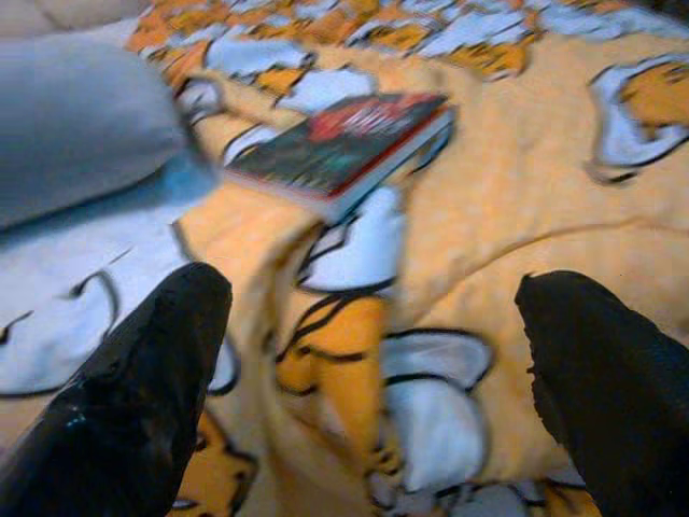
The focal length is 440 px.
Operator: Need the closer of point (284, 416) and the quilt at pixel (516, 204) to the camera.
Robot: point (284, 416)
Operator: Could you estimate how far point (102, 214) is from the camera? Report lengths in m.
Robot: 0.425
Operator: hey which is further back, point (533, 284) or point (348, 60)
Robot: point (348, 60)
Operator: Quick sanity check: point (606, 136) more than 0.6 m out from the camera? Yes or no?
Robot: No.
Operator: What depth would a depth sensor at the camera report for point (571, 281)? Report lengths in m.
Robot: 0.086
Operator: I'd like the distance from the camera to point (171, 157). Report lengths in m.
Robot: 0.452
